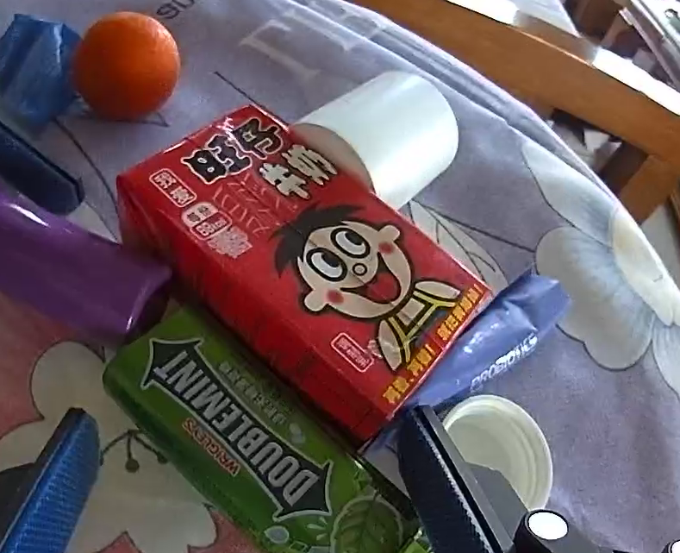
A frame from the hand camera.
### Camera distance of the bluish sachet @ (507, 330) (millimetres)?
152 mm.

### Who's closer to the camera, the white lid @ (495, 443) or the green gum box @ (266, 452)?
The green gum box.

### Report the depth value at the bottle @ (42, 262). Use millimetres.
117 mm.

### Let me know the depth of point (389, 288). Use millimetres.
128 mm.

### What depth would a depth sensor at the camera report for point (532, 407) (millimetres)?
154 mm.

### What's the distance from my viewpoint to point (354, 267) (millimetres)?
129 mm.

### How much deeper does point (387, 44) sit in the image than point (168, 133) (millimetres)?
64 mm.

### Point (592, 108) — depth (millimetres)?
803 mm.

